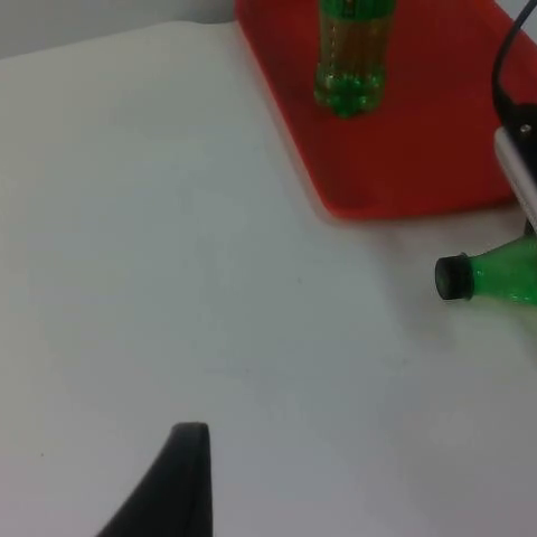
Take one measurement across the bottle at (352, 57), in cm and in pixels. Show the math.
True size ~ 5.4 cm
Edge pixels: (320, 56), (383, 59)
Size in pixels = sqrt((383 - 320)**2 + (59 - 56)**2) = 63 px
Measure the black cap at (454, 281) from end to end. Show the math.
True size ~ 2.8 cm
Edge pixels: (454, 256), (454, 299)
Size in pixels = 299 - 256 = 43 px
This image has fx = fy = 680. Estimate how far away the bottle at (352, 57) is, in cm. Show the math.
Distance from the camera = focal length * true size / size in pixels = 680 * 5.4 / 63 = 58.3 cm
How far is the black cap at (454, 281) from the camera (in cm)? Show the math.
Distance from the camera = focal length * true size / size in pixels = 680 * 2.8 / 43 = 44.3 cm
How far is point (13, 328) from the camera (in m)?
0.49
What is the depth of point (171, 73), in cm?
68.4
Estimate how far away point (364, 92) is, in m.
0.60
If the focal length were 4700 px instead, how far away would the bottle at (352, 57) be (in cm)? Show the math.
Distance from the camera = focal length * true size / size in pixels = 4700 * 5.4 / 63 = 402.9 cm
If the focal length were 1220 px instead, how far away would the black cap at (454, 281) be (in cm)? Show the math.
Distance from the camera = focal length * true size / size in pixels = 1220 * 2.8 / 43 = 79.4 cm
